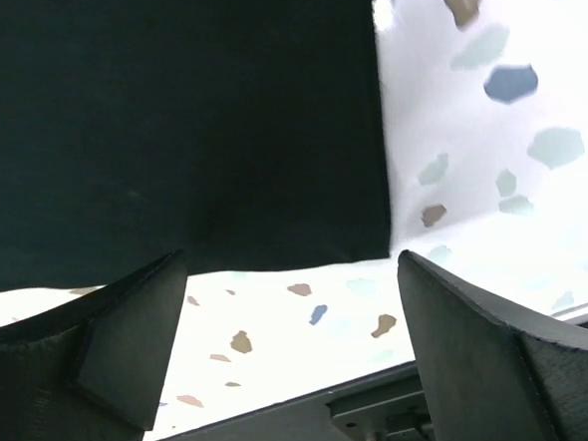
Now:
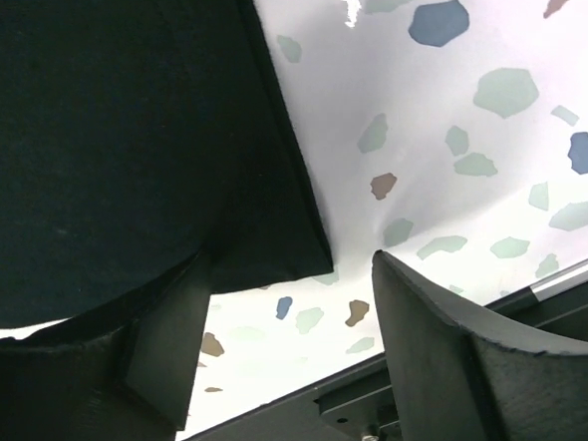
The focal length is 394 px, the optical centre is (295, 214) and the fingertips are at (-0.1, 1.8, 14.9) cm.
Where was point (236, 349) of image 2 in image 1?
[265, 348]
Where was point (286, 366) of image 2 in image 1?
[307, 369]
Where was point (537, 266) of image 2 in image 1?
[555, 301]
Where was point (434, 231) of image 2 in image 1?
[468, 261]
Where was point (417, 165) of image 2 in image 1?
[466, 201]
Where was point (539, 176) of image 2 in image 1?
[571, 221]
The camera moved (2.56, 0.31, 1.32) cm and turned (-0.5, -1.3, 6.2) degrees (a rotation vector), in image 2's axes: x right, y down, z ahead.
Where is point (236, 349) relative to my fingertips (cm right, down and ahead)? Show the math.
In image 1: (265, 348)
Lens distortion: small
With the camera's turn undone = (265, 348) rotated by (0.5, 1.3, -6.2) degrees = (288, 346)
Disparity in x = 288 - 236 = 52 px
Pixels from centre = 288 - 295 = -7 px
Depth = (focal length * move right - pixels from centre * move ahead) / disparity = (394 * 2.56 - (-7) * 1.32) / 52 = (1008.64 - (-9.24)) / 52 = 1017.88 / 52 = 19.6 cm
Right of the camera = (x - centre x) * depth / focal length = (236 - 295) * 19.6 / 394 = -2.9 cm
Down from the camera = (y - centre y) * depth / focal length = (349 - 214) * 19.6 / 394 = 6.7 cm
Offset = (right, down, depth) - fingertips = (-2.9, 6.7, 19.6) - (-0.1, 1.8, 14.9) = (-2.8, 4.9, 4.7) cm
Between the fingers? no
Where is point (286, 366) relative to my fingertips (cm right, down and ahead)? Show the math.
In image 1: (307, 369)
Lens distortion: small
With the camera's turn undone = (307, 369) rotated by (0.5, 1.3, -6.2) degrees = (332, 363)
Disparity in x = 332 - 286 = 46 px
Pixels from centre = 332 - 295 = 37 px
Depth = (focal length * move right - pixels from centre * move ahead) / disparity = (394 * 2.56 - 37 * 1.32) / 46 = (1008.64 - 48.84) / 46 = 959.8 / 46 = 20.9 cm
Right of the camera = (x - centre x) * depth / focal length = (286 - 295) * 20.9 / 394 = -0.5 cm
Down from the camera = (y - centre y) * depth / focal length = (366 - 214) * 20.9 / 394 = 8.1 cm
Offset = (right, down, depth) - fingertips = (-0.5, 8.1, 20.9) - (-0.1, 1.8, 14.9) = (-0.4, 6.3, 6.0) cm
Between the fingers? no
